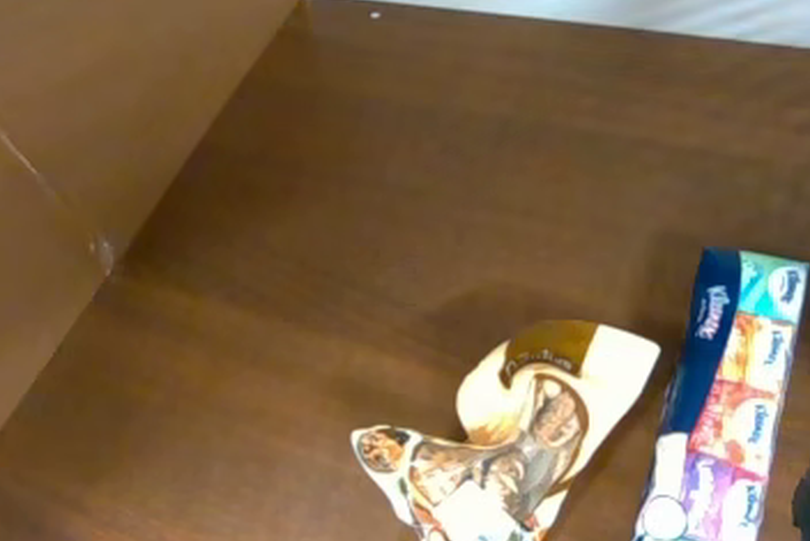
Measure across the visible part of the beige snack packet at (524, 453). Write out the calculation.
Actual size: about 19.7 cm
Edge pixels: (415, 530), (652, 363)
Size in the image = sqrt((652 - 415)^2 + (530 - 363)^2) = 290 px
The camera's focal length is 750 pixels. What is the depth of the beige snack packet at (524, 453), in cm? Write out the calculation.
Depth = focal length * actual size / size in the image = 750 * 19.7 / 290 = 50.9 cm
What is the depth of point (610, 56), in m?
0.766
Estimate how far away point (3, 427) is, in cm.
63.5
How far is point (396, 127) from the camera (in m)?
0.761
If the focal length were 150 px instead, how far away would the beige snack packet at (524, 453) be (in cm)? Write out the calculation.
Depth = focal length * actual size / size in the image = 150 * 19.7 / 290 = 10.2 cm
